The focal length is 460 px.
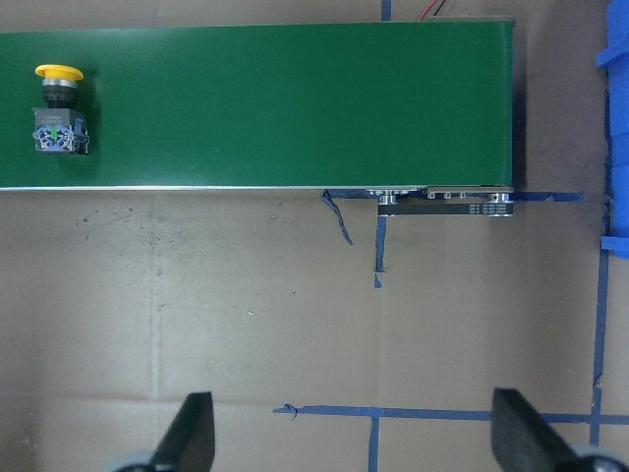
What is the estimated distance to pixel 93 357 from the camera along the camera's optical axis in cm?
51.3

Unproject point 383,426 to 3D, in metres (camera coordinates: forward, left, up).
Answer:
(0.501, -0.074, -0.209)

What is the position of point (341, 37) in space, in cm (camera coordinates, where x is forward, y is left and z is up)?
(42.0, -2.3, 18.2)

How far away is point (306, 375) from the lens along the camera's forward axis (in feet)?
1.652

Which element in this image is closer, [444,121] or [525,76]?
[444,121]

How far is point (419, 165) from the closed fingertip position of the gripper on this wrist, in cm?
29.9

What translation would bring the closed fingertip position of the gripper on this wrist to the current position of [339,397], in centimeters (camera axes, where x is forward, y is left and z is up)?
(34.2, -1.4, -12.0)

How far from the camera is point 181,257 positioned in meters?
0.505

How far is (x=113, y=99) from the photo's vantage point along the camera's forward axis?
43.3cm

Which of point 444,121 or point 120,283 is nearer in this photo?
point 444,121

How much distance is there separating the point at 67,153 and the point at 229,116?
157 millimetres

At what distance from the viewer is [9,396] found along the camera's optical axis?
0.519 metres

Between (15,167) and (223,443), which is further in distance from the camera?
(223,443)

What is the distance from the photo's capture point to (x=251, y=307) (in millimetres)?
504

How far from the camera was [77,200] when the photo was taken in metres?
0.509

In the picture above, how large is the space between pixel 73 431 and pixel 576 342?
0.566 m

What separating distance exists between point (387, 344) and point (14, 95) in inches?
17.78

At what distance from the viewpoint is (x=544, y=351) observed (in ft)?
1.612

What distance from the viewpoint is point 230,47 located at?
0.425 meters

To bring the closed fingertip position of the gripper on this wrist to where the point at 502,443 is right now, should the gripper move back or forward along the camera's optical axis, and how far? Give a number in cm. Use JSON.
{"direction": "back", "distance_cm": 2.4}

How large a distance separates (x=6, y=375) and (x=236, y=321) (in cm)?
27.4

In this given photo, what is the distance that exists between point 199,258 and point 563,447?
438 millimetres

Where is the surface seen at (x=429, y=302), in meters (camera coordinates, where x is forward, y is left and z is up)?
(0.495, -0.123, -0.072)

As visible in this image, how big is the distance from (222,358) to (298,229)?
0.166 m

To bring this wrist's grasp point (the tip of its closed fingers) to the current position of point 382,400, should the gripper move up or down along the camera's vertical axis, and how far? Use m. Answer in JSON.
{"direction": "down", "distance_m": 0.123}
